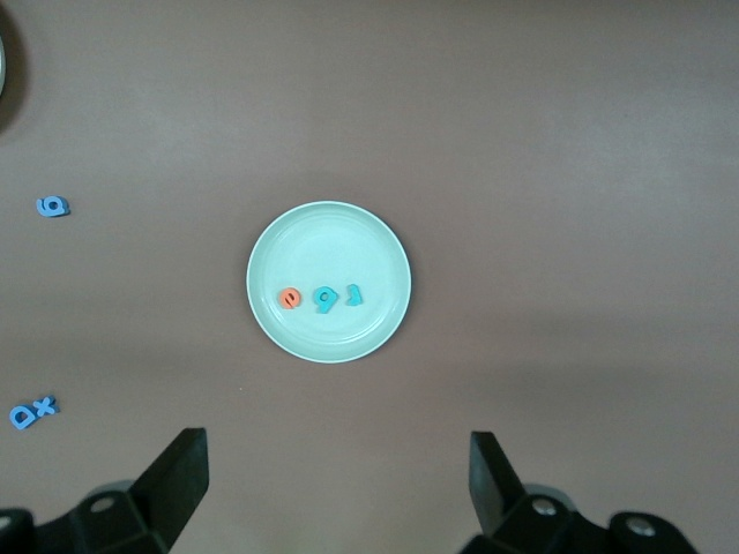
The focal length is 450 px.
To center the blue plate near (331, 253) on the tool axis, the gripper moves 36 mm left and 45 mm up.
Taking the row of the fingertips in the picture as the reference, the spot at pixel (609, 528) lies below it.
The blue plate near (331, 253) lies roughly 404 mm from the fingertips.
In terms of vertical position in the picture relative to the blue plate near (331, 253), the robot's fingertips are further down.
